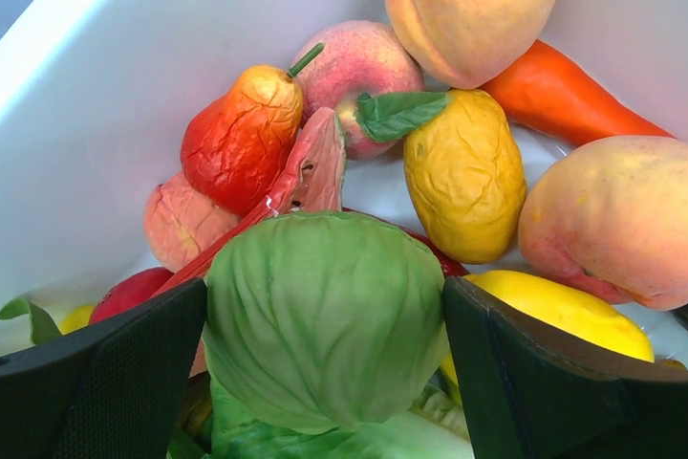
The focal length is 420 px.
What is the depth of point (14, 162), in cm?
16.8
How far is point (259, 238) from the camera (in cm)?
13.7
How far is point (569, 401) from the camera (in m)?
0.068
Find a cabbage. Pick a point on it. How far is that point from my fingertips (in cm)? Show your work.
Where the fingertips would meet: at (324, 286), depth ~ 14.9 cm
Cabbage: at (325, 338), depth ~ 12.5 cm
Forward = object depth - fingertip depth = 12.5 - 14.9 = -2.4 cm
Right of the fingertips ~ 0.1 cm
Down from the fingertips ~ 1.3 cm
Distance = sqrt(forward**2 + right**2 + down**2) = sqrt((-2.4)**2 + 0.1**2 + 1.3**2) = 2.7 cm
